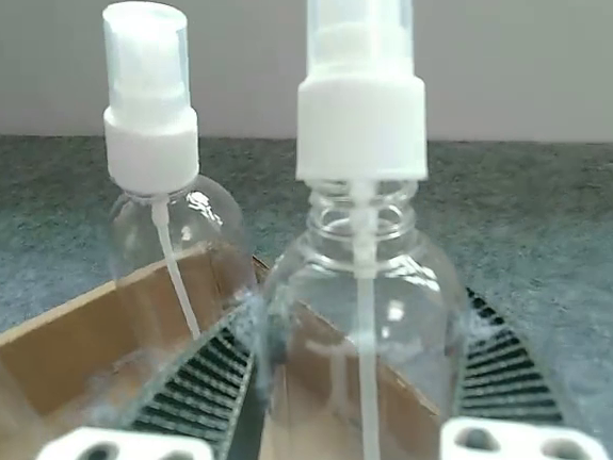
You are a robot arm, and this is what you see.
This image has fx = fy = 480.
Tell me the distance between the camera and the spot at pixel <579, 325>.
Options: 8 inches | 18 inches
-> 8 inches
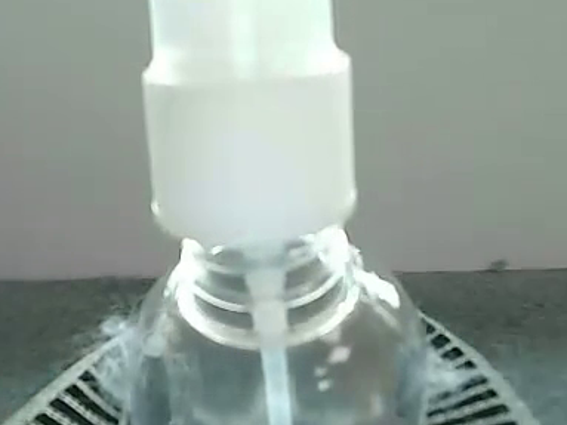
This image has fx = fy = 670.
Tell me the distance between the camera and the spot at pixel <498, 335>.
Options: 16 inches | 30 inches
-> 16 inches
